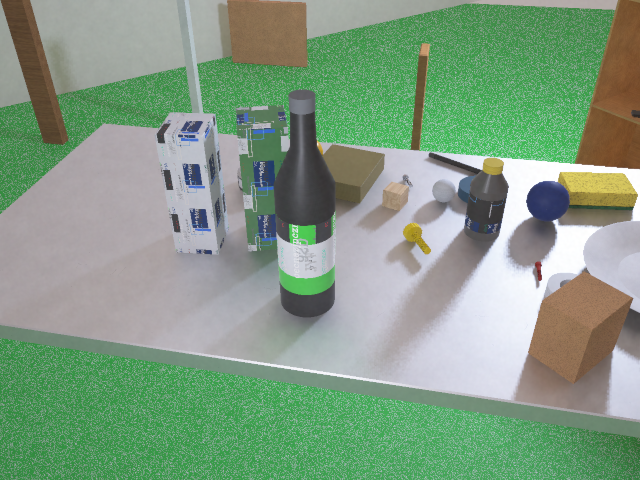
Q: ok so the spot at (251, 404) and the spot at (361, 175), which one is further away from the camera in this shot
Tell me briefly.
A: The spot at (251, 404) is the more distant one.
Q: ok so the box at pixel (193, 181) and the spot at (579, 205), which one is further away from the camera in this shot
Tell me briefly.
A: The spot at (579, 205) is the more distant one.
Q: ok so the spot at (464, 176) and the spot at (616, 224), which one is further away from the camera in this shot
Tell me briefly.
A: The spot at (464, 176) is the more distant one.
Q: ok so the spot at (622, 162) and the spot at (187, 207), which one is further away from the camera in this shot
Tell me briefly.
A: The spot at (622, 162) is the more distant one.
